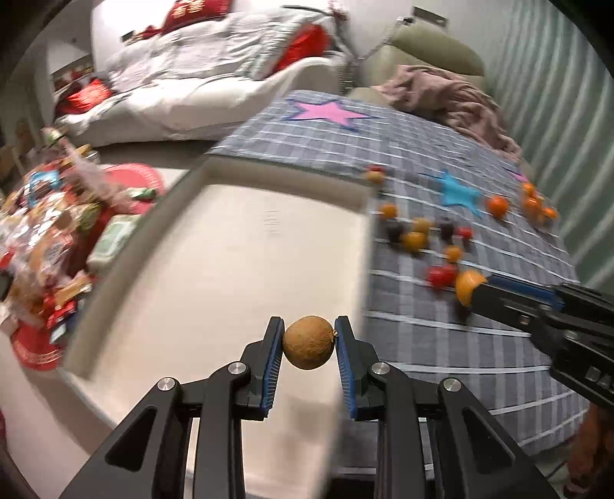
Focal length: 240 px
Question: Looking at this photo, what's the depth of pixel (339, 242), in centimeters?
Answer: 23.0 cm.

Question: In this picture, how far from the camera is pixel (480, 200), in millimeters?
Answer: 315 mm.

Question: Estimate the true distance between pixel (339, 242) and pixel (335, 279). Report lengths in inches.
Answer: 1.7 in.

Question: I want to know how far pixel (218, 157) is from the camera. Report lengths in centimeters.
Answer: 25.8 cm.

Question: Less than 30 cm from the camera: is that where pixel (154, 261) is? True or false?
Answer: True.

